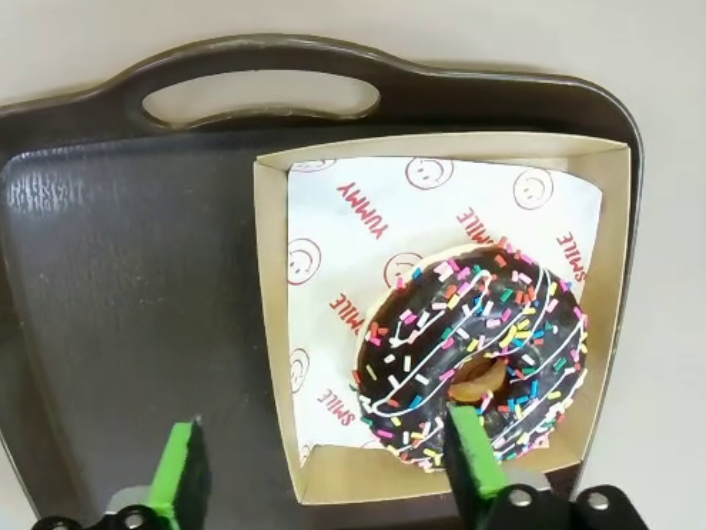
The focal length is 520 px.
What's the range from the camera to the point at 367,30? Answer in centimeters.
18.2 centimeters
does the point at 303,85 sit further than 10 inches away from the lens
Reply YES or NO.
NO
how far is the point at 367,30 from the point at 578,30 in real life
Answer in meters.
0.088 meters
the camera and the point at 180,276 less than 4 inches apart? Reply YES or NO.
NO
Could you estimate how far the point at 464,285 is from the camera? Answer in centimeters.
17.2 centimeters
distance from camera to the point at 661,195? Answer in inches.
8.2 inches
